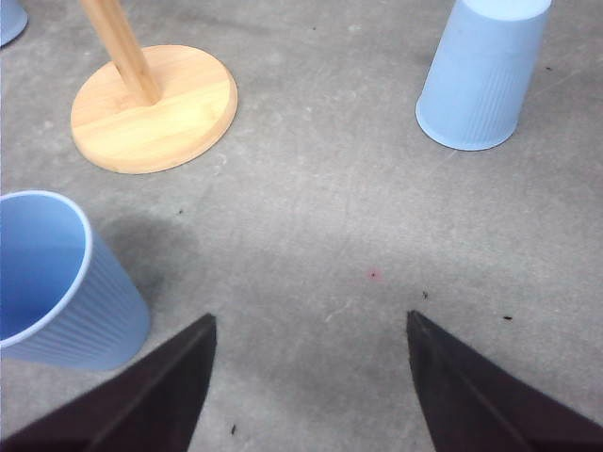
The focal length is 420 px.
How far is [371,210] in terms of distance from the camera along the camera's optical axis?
1.065 feet

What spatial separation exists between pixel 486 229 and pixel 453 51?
5.03 inches

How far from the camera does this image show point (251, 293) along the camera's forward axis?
0.977ft

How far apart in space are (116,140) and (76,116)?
5.3 centimetres

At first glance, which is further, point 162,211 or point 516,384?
point 162,211

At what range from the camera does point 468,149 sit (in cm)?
34.4

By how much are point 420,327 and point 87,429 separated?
0.259ft

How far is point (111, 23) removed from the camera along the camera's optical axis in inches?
11.89

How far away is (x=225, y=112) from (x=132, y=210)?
0.11 meters

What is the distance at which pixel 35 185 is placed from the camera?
35.9 cm

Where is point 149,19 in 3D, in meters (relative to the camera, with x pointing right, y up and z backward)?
(-0.173, 0.222, -0.463)

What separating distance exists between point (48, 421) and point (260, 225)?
0.26 m

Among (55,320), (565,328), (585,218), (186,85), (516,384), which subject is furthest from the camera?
(186,85)

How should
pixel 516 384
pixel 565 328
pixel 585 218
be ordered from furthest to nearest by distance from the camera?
pixel 585 218 → pixel 565 328 → pixel 516 384

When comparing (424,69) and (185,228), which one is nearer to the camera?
(185,228)

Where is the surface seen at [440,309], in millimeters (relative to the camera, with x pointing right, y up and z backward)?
(87, -56, -283)

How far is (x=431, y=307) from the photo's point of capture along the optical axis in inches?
11.18

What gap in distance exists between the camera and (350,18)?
44.2 cm

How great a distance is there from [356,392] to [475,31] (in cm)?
24.0

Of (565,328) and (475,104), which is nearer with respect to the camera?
(565,328)

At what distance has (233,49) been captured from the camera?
0.43m

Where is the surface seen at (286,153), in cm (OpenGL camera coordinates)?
(-1.9, 6.0, -35.8)

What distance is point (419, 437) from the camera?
0.25 m
